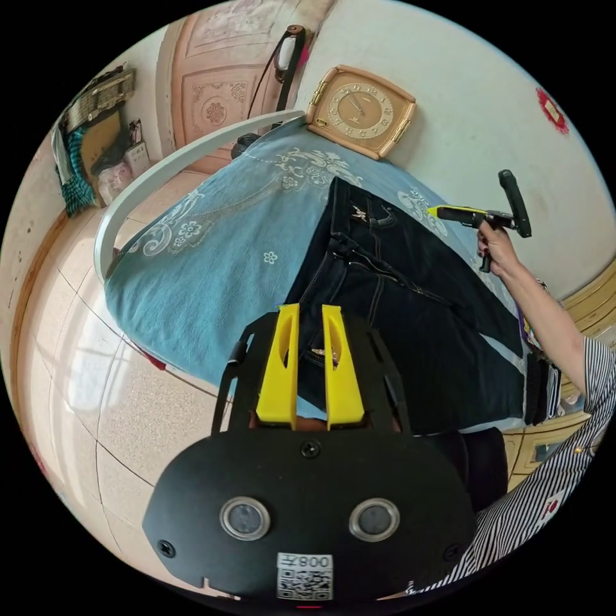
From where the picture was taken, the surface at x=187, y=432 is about 0.52 metres away.
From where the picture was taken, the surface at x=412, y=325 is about 0.27 metres away.
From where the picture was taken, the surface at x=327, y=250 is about 0.27 metres away.
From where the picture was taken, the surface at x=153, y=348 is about 0.18 metres away.
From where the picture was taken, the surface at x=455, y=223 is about 0.57 metres away.
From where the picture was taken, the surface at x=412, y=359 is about 0.25 metres away.
